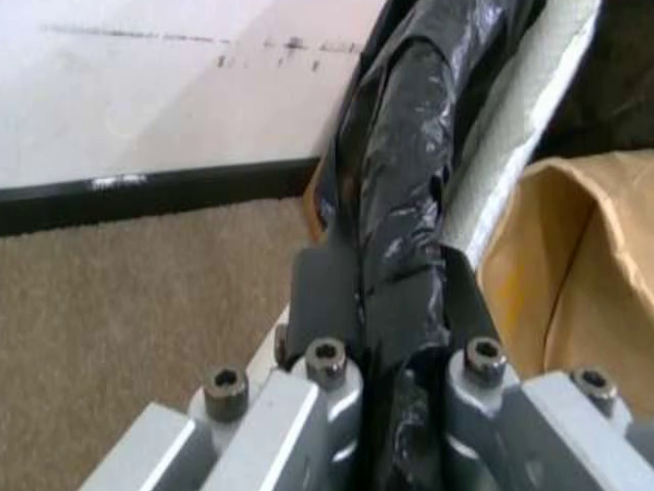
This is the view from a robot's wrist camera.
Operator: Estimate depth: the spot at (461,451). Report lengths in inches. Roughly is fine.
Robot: 4
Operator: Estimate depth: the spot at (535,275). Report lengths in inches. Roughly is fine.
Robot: 8
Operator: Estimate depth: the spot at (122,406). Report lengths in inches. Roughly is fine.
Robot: 19
